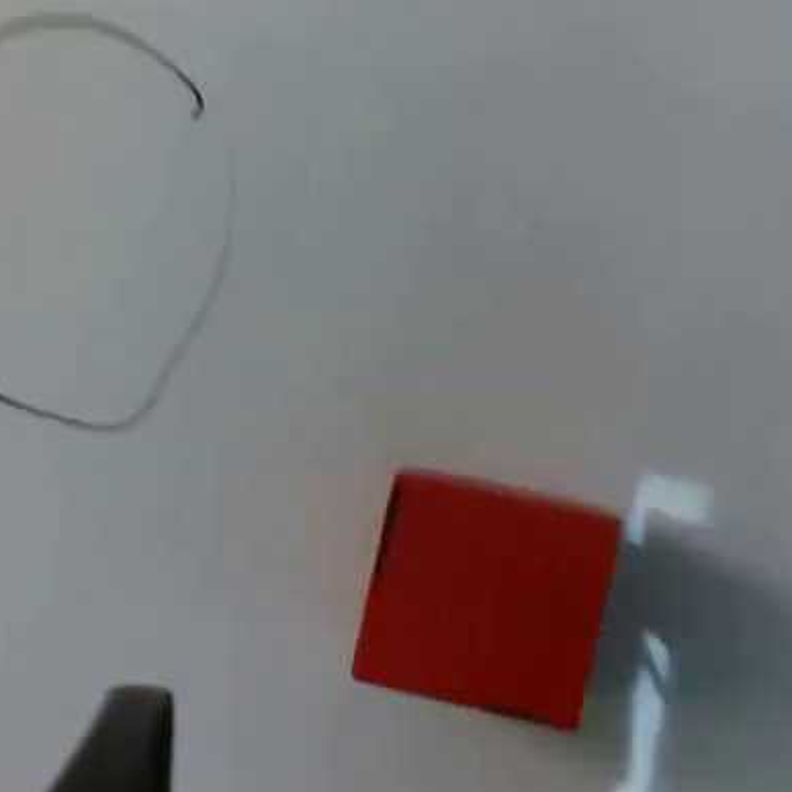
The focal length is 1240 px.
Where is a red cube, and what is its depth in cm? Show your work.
Location: (494, 574)
Opposite edges: (376, 570), (599, 622)
Apparent size = √((599 - 376)² + (622 - 570)²) = 229 px
Real size ≈ 4.9 cm
Distance from the camera = focal length × real size / apparent size = 1240 × 4.9 / 229 = 26.5 cm
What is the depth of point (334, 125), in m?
0.347
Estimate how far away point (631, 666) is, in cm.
31.7
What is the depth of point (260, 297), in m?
0.347
